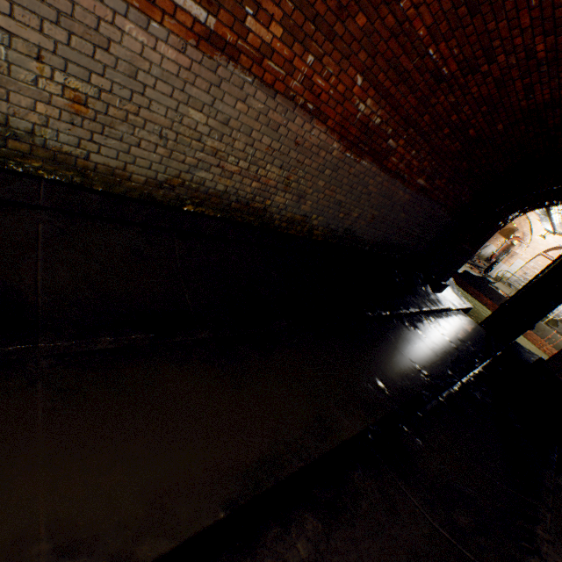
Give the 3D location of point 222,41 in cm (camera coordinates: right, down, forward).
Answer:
(-53, -218, 256)

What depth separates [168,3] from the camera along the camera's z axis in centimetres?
223

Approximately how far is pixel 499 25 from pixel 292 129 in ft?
8.63

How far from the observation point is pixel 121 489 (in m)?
1.73

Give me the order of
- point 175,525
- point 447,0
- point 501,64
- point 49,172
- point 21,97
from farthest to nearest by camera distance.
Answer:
point 501,64 > point 447,0 > point 49,172 > point 21,97 > point 175,525

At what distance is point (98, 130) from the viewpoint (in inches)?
101

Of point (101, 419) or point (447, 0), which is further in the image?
point (447, 0)

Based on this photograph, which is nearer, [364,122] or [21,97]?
[21,97]

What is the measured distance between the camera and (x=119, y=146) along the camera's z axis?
2.73 m

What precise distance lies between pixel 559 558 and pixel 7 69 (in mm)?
5911

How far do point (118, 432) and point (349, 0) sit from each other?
4274 mm

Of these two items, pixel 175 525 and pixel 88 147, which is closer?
pixel 175 525

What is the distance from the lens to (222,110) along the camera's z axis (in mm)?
2969

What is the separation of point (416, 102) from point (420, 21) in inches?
44.4

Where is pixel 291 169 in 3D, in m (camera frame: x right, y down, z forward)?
(0.14, -1.57, 3.94)

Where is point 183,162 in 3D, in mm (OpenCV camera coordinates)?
(-1090, -1325, 3129)

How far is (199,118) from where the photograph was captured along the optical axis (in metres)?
2.91

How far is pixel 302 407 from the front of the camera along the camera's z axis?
2947 mm

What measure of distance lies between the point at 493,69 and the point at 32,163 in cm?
563

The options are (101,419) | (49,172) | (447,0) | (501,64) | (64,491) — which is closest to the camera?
(64,491)

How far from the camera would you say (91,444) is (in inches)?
72.0

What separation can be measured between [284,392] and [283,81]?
3367 mm

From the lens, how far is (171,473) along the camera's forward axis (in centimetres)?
192
